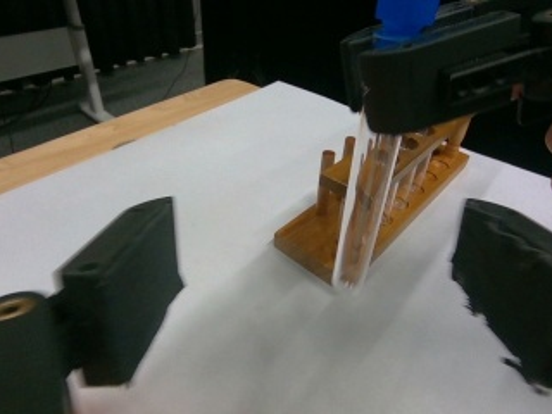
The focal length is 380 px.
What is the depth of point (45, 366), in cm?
5.3
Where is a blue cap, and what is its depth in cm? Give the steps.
Location: (406, 16)
Edges: (382, 22), (432, 22)
Span in the image = 432 - 382 = 50 px
True span ~ 1.4 cm
Depth = focal length * true span / span in the image = 380 * 1.4 / 50 = 10.6 cm
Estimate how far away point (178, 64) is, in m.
2.323
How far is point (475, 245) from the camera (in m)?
0.087
